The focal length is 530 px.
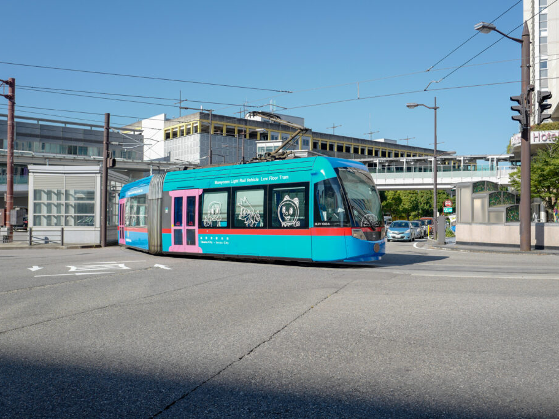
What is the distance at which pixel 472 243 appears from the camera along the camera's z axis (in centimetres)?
2677

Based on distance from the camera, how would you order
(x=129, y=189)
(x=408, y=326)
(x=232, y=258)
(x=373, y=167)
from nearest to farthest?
1. (x=408, y=326)
2. (x=232, y=258)
3. (x=129, y=189)
4. (x=373, y=167)

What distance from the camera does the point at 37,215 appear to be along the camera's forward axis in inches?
1131

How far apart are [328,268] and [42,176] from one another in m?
20.7

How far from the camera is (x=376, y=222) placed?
46.6 feet

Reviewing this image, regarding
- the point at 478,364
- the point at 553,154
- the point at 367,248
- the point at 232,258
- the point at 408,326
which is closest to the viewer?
the point at 478,364

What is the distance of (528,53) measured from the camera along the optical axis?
2135 cm

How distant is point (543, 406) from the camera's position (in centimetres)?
380

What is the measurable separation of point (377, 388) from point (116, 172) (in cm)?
3016

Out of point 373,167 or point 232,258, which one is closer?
point 232,258

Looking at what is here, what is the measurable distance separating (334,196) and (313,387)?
9659mm

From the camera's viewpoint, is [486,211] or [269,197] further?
[486,211]

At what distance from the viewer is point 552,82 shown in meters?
72.1

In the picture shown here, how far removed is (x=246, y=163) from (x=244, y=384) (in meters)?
12.4

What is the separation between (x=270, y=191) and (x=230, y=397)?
36.8ft

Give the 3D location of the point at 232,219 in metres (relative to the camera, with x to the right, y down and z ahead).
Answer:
(-1.40, 0.31, 16.06)

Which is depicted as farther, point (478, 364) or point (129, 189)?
point (129, 189)

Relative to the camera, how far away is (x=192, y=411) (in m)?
3.70

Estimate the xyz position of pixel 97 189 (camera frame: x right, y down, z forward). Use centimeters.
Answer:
(-996, -111, 2906)

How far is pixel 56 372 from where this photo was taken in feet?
15.4

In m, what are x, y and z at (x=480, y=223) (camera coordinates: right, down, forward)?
(9.82, 0.69, 26.22)

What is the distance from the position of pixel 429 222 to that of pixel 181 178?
3787 cm

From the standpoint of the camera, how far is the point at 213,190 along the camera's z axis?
55.1 ft
